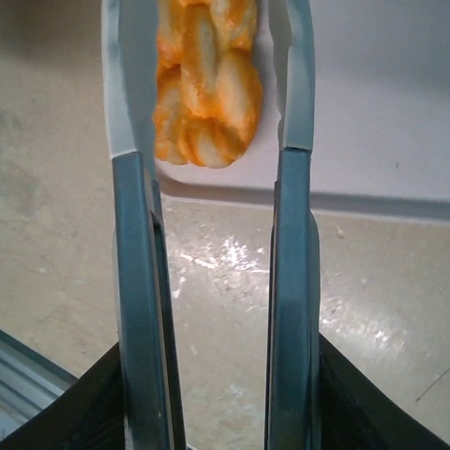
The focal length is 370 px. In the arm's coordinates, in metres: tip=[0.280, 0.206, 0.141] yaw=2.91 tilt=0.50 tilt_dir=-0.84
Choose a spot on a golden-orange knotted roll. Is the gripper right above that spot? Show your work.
Golden-orange knotted roll: at (202, 89)
Where the gripper would land: (222, 348)
Offset right in the picture ≈ -0.056 m
Offset up in the picture ≈ 0.080 m
Picture right, in the arm's axes = (cos(yaw), sin(yaw)) = (cos(2.91), sin(2.91)) = (-0.973, 0.230)
Picture up, in the arm's axes = (-sin(yaw), cos(yaw)) = (-0.230, -0.973)
Move = offset right · picture right + offset up · picture up = -0.056 · (-0.973, 0.230) + 0.080 · (-0.230, -0.973) = (0.036, -0.091) m
Target = tip + move = (0.280, 0.206) + (0.036, -0.091) = (0.316, 0.115) m
Length of the move = √(0.036² + (-0.091)²) = 0.098 m
Lined up (within 0.02 m)? 0.098 ≥ 0.02, so no
